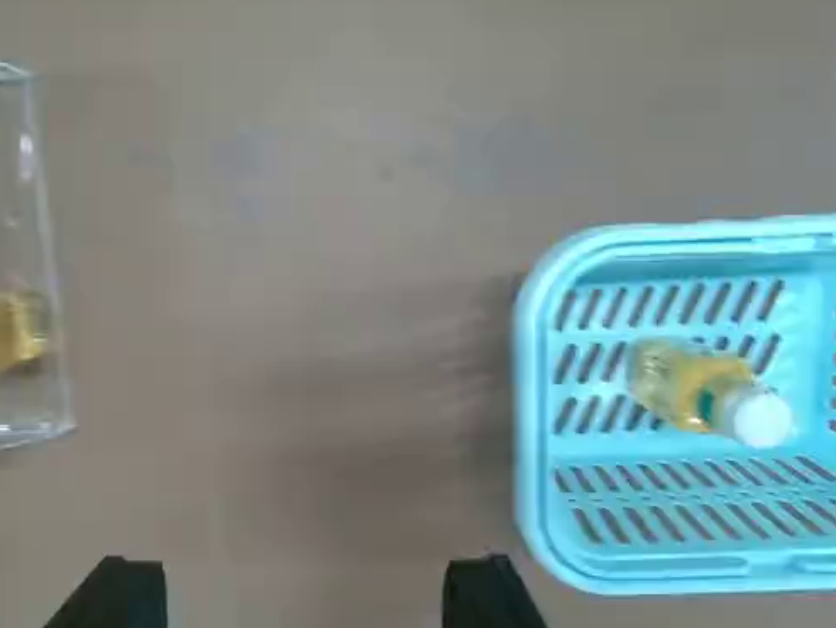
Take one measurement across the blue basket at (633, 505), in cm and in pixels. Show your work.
Real size ≈ 23.0 cm
Opposite edges: (699, 224), (704, 591)
Apparent size = √((704 − 699)² + (591 − 224)²) = 367 px
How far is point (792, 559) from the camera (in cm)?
42.3
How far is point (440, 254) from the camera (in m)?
0.56
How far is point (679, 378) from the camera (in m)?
0.48
